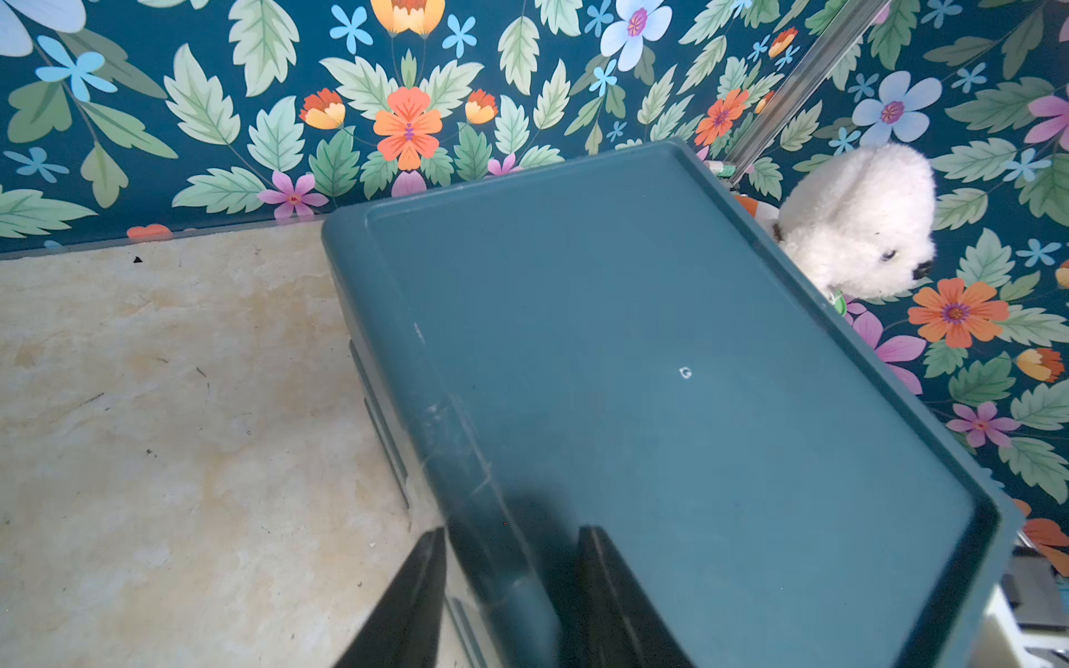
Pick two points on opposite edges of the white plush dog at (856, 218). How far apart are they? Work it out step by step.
Real size ≈ 12.9 cm
Endpoints: (824, 162), (898, 291)
Size in the image = √((898 − 824)² + (291 − 162)²) = 149 px
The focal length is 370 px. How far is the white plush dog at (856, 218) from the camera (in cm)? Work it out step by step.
Depth = focal length × real size ÷ size in the image = 370 × 12.9 ÷ 149 = 32.0 cm
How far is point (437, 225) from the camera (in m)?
0.135
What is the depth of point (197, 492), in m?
0.257
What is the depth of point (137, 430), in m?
0.265
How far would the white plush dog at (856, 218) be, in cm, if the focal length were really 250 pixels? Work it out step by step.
Depth = focal length × real size ÷ size in the image = 250 × 12.9 ÷ 149 = 21.6 cm
